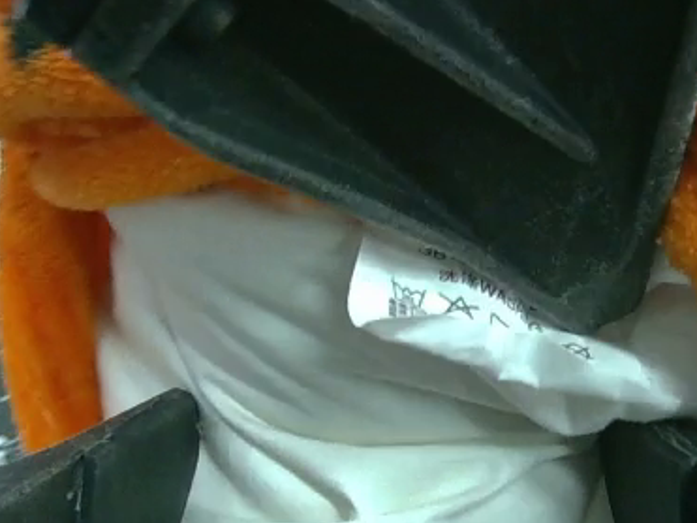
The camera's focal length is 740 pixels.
Operator: Let me know the depth of the small printed care label located at (478, 322).
Robot: 10.4 centimetres
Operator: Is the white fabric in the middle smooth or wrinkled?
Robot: Wrinkled
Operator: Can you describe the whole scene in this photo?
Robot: This is a close-up of crumpled white fabric with a printed care tag on it, next to plush orange material. Dark, hard-looking parts, probably belonging to the gripper, cover the top and show at the lower corners.
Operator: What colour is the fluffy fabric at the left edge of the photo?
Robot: The fluffy fabric is bright orange.
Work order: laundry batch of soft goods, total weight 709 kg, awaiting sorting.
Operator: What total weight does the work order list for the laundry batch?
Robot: The work order lists a total weight of 709 kg.
Operator: Could you work out the distance between the point at (324, 454) and the small printed care label located at (478, 322)?
Robot: 3.9 centimetres
